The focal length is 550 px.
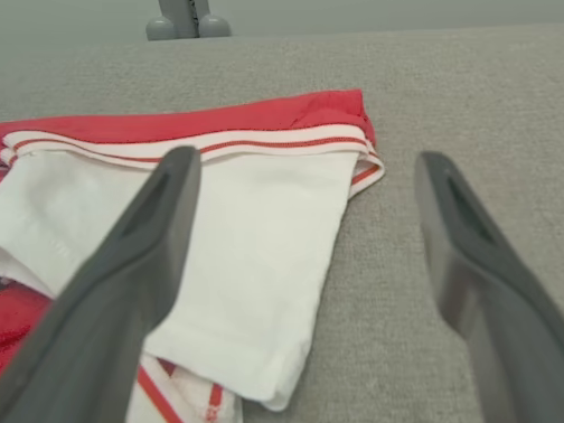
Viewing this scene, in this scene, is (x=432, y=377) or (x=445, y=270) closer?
(x=445, y=270)

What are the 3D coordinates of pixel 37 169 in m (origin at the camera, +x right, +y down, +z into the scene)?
(-0.088, -0.016, 0.202)

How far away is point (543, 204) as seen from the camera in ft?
0.775

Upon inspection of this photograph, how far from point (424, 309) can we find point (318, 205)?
0.193 ft

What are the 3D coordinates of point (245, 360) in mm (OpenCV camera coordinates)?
(-11, 46, 180)

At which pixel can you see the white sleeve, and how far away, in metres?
(227,252), 0.214 metres

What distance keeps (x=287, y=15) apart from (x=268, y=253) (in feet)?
1.729

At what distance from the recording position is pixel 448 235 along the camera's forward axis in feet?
0.286

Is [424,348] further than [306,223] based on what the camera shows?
No

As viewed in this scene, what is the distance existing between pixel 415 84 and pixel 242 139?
127mm

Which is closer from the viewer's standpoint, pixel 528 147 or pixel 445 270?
pixel 445 270

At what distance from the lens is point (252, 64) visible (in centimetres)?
35.9

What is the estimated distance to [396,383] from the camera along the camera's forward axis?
0.623 feet

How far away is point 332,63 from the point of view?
1.150 feet

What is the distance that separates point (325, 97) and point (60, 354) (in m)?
0.214

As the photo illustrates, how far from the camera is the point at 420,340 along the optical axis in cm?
19.9

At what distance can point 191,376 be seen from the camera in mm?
180

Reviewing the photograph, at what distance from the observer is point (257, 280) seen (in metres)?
0.206
